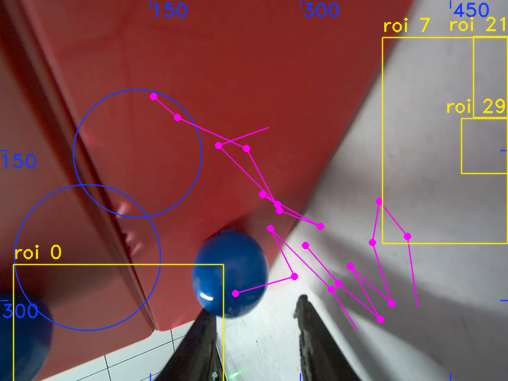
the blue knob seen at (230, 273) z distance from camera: 7.6 centimetres
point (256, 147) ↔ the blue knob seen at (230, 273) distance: 4.3 centimetres
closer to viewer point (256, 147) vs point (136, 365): Point (256, 147)
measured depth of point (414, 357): 6.3 centimetres
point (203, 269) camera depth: 7.8 centimetres
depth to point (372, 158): 6.5 centimetres
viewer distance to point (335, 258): 8.9 centimetres
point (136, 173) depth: 5.4 centimetres
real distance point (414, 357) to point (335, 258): 3.6 centimetres
